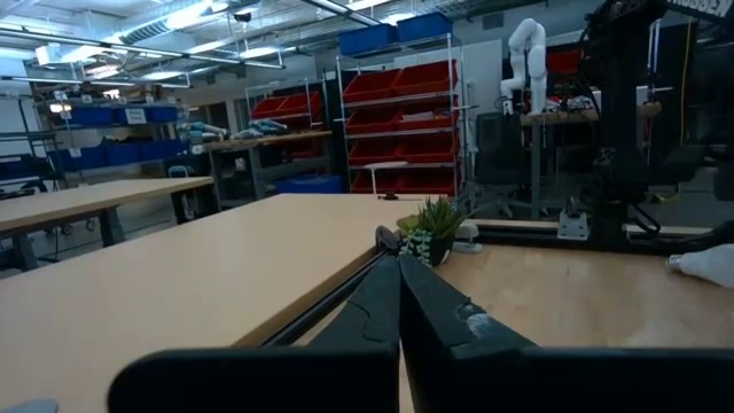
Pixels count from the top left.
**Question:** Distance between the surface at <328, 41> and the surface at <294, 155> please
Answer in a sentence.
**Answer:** The real-world distance between the surface at <328, 41> and the surface at <294, 155> is approximately 231.5 cm.

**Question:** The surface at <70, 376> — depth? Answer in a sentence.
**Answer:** Relative to the camera, the surface at <70, 376> sits at a depth of 41.9 cm.

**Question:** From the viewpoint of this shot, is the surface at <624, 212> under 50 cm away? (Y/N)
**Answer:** N

